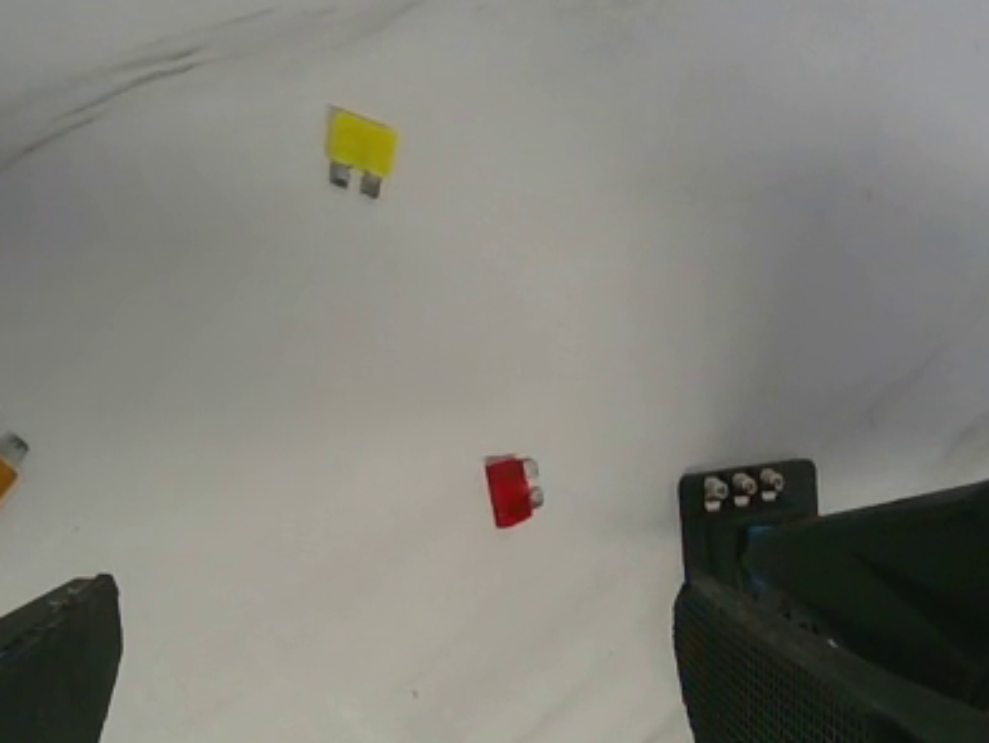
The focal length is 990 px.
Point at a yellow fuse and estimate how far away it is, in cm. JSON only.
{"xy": [363, 144], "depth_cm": 26.4}
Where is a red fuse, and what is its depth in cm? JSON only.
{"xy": [509, 477], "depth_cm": 28.9}
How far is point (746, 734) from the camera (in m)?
0.115
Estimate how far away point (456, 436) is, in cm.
28.0
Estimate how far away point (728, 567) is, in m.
0.334
